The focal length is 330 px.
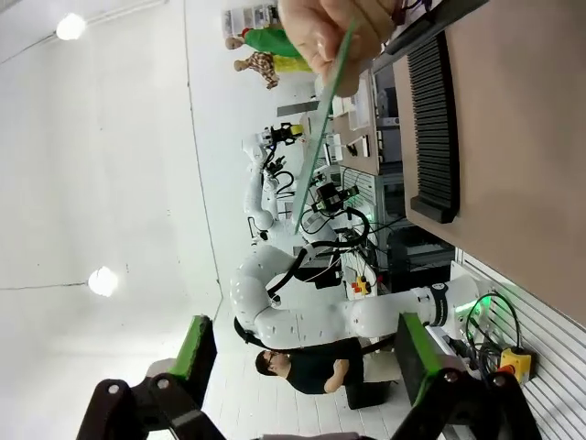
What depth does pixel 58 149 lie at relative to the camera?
4256 mm

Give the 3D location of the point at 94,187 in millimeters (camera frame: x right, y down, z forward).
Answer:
(-3174, -622, 4562)

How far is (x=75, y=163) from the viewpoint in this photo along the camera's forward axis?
4.387 m

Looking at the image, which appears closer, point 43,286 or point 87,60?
point 87,60

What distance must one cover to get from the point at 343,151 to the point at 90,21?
14.908 ft

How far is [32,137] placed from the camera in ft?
13.433

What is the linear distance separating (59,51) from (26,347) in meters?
4.823

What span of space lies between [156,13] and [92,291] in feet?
15.772

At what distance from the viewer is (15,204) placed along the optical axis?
4297 mm

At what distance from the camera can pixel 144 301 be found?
534.4 cm

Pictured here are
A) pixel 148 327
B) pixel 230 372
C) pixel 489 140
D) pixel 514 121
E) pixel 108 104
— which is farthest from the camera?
pixel 148 327

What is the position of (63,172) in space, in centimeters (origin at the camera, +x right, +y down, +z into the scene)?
(-374.9, -87.4, 439.7)

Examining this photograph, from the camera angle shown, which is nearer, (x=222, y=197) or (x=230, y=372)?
(x=230, y=372)

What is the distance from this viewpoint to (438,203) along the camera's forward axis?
2.423ft

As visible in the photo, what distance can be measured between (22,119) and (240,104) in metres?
3.825

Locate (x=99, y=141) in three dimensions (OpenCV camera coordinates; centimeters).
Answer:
(-299.3, -130.2, 433.9)

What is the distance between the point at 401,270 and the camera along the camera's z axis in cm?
215.8

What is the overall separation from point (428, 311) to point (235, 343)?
153.58 inches

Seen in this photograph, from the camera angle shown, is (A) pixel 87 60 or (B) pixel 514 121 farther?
(A) pixel 87 60

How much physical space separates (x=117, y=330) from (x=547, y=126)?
5746mm

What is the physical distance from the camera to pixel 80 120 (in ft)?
13.715

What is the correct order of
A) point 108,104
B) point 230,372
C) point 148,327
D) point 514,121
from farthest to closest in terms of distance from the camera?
point 148,327 → point 108,104 → point 230,372 → point 514,121

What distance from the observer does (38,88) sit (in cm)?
388.4
